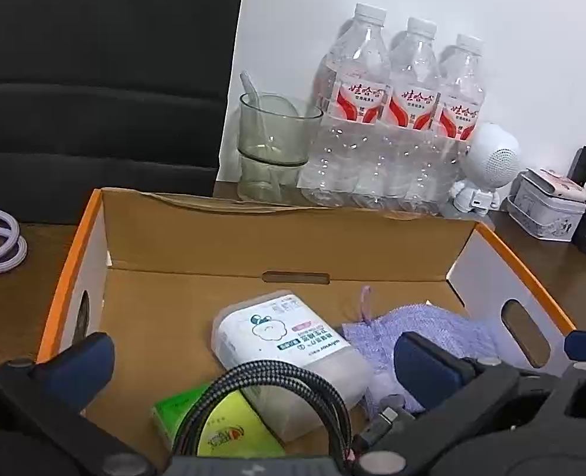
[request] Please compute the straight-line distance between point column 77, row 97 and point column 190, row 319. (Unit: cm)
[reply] 20.2 cm
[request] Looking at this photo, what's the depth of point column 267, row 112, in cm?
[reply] 43.2 cm
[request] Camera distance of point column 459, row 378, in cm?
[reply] 10.0 cm
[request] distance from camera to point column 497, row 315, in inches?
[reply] 13.6 in
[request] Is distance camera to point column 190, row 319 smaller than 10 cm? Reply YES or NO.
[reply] NO
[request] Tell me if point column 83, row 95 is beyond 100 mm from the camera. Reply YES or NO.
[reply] YES
